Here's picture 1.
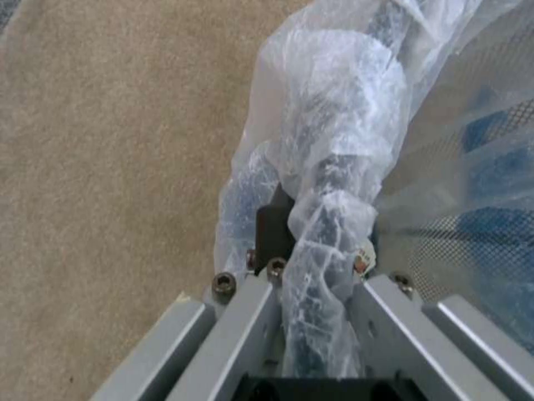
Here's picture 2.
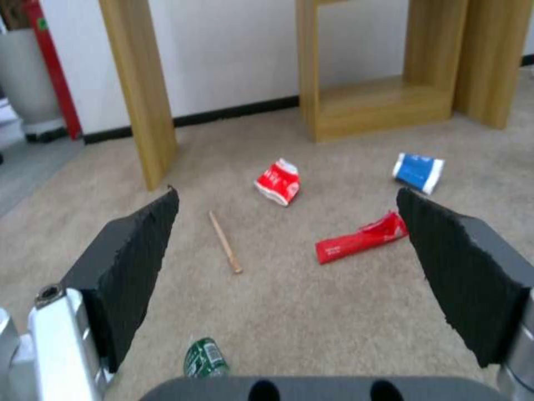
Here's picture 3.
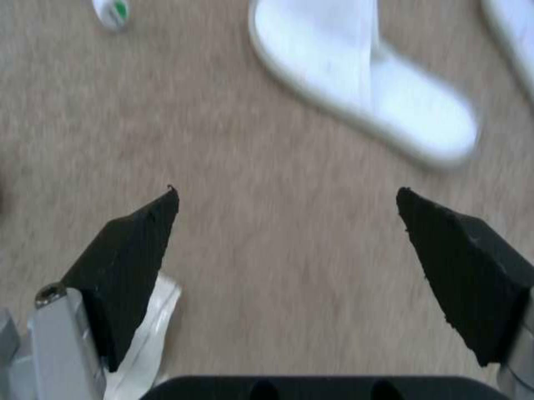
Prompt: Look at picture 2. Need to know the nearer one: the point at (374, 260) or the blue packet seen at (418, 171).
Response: The point at (374, 260)

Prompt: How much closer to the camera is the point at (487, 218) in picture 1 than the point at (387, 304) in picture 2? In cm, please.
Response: 32.5 centimetres

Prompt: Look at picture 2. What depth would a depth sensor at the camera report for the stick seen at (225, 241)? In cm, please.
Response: Around 70.2 centimetres

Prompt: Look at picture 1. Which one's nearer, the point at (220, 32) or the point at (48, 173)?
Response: The point at (48, 173)

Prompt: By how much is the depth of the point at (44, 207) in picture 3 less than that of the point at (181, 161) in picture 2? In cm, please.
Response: 93.2 centimetres

